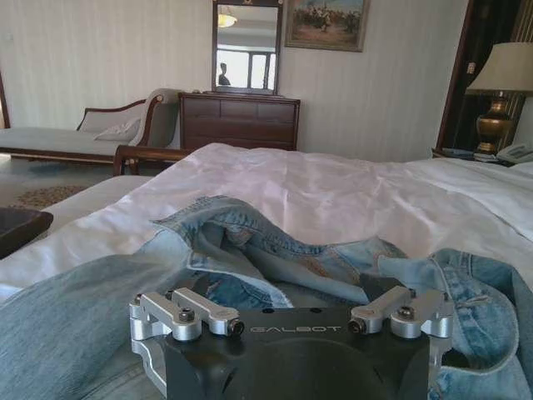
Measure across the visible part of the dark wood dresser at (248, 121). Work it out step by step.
True span ≈ 113.7 cm
Edges: (180, 121), (297, 121)
Apparent span = 297 - 180 = 117 px
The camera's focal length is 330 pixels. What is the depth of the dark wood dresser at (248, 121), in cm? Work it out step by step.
Distance from the camera = focal length * true span / apparent span = 330 * 113.7 / 117 = 320.7 cm
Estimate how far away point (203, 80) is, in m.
3.51
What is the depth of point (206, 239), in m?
0.41
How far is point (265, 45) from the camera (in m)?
3.36
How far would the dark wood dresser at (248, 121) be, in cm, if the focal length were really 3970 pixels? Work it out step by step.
Distance from the camera = focal length * true span / apparent span = 3970 * 113.7 / 117 = 3858.0 cm
